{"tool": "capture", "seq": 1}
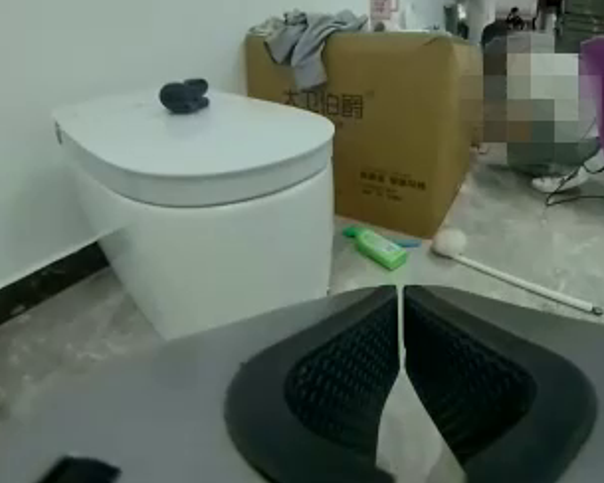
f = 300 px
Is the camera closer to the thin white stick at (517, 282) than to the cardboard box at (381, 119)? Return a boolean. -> true
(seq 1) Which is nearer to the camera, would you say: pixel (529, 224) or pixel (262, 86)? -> That's pixel (529, 224).
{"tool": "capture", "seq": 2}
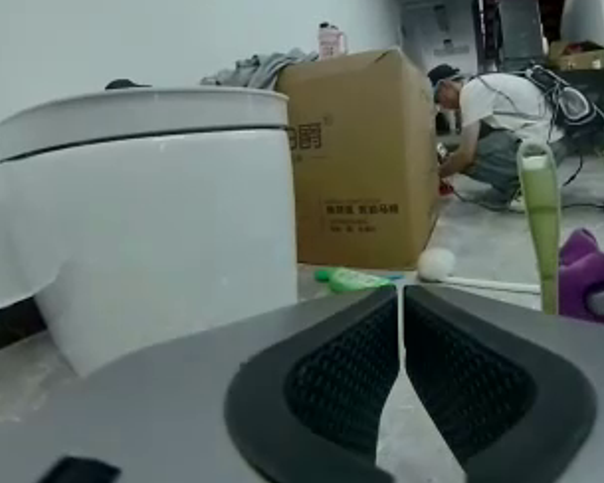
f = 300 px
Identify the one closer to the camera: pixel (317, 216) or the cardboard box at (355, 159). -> The cardboard box at (355, 159), I think.
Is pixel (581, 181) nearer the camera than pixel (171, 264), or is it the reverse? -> Pixel (171, 264) is nearer.
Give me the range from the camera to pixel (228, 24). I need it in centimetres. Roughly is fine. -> It's 114 centimetres away.
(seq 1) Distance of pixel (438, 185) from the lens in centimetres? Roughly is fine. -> Somewhere near 84 centimetres.
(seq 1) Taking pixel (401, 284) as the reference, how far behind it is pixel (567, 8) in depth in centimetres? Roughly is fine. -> 76 centimetres farther.
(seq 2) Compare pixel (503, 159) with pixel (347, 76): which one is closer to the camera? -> Pixel (347, 76), it seems.
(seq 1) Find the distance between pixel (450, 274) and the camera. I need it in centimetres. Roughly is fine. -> That's 80 centimetres.
